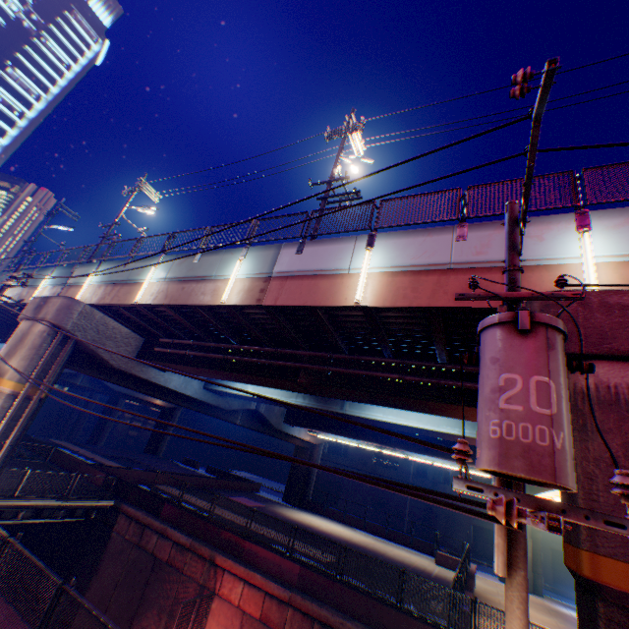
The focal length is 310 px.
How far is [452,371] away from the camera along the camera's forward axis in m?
10.2

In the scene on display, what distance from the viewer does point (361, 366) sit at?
11.6 m

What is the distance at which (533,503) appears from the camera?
6.78 feet

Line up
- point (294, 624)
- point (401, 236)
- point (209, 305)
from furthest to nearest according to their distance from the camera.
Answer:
1. point (294, 624)
2. point (209, 305)
3. point (401, 236)

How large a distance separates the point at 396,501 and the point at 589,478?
43.4m

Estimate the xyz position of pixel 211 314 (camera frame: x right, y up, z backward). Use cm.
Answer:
(-421, 2, -1291)

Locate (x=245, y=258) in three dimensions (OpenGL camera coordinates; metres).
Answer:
(-2.60, 2.08, -11.80)

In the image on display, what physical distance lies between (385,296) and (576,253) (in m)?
4.24

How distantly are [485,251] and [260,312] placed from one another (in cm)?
733

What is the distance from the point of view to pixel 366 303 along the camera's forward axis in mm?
8641

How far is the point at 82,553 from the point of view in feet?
61.3

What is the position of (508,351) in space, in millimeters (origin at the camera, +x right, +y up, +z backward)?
(1990, -378, -3225)

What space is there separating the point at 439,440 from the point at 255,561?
1561 centimetres

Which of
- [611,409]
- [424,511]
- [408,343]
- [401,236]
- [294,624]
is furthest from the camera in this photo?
[424,511]

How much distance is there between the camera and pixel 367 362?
11539mm

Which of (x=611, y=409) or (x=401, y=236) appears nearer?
(x=611, y=409)

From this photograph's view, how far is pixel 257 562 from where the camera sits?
14602mm

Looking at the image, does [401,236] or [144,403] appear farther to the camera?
[144,403]

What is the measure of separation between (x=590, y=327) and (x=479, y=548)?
46077 millimetres

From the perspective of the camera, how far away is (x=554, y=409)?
2.89 meters

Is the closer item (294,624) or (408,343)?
(408,343)

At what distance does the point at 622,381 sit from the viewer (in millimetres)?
4988

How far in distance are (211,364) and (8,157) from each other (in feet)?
169
